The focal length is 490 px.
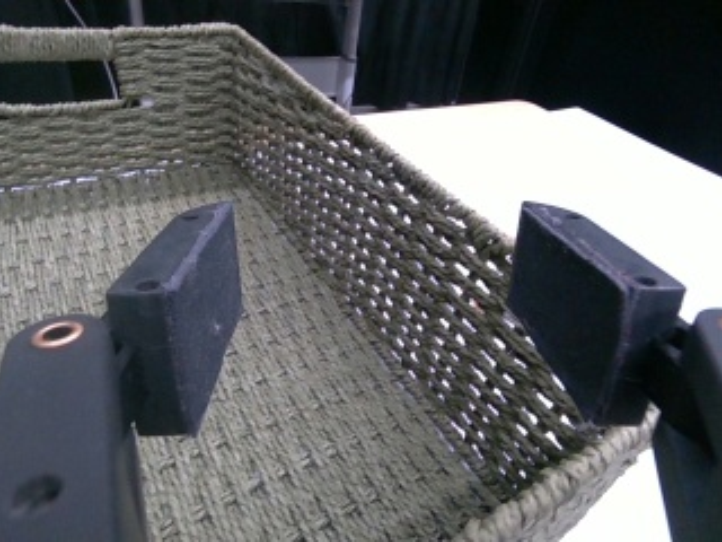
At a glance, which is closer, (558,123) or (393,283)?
(393,283)

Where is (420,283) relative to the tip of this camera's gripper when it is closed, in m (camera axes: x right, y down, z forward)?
(0.026, 0.011, 0.129)

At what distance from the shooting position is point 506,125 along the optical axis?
0.638 m

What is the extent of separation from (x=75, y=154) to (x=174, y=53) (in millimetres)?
106

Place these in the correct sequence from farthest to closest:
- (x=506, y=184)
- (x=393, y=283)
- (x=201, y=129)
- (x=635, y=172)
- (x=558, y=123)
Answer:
(x=558, y=123) → (x=635, y=172) → (x=506, y=184) → (x=201, y=129) → (x=393, y=283)

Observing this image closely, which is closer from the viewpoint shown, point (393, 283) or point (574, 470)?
point (574, 470)

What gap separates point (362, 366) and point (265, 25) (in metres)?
1.703

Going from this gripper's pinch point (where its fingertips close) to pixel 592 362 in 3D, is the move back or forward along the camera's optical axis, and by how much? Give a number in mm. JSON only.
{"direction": "back", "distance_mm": 21}

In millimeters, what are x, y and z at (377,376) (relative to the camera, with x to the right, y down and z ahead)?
(9, 58, 272)

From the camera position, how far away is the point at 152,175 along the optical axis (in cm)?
39.9

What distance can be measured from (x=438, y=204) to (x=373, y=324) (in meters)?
0.101

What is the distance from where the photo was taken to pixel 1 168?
0.338 meters

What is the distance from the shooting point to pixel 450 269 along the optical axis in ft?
0.712

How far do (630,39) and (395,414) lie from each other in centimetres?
124.2

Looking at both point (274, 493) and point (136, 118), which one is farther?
point (136, 118)

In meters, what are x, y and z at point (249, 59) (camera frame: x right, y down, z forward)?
(-0.081, -0.153, 0.352)

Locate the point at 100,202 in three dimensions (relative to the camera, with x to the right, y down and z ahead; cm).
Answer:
(-19.5, -5.1, 36.1)

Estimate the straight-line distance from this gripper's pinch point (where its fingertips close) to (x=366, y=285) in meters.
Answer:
0.175

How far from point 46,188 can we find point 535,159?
484mm

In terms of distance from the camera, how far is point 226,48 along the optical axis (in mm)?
375

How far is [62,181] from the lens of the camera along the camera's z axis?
368 millimetres

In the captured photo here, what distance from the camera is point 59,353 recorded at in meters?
0.068

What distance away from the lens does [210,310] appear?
0.093 m

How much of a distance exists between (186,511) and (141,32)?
30.9 centimetres

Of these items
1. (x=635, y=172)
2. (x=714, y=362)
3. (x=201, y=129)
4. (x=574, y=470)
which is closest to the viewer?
(x=714, y=362)

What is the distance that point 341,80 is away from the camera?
190.6 cm

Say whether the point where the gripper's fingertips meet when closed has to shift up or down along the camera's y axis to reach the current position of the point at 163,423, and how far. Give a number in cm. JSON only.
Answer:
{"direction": "down", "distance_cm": 3.0}
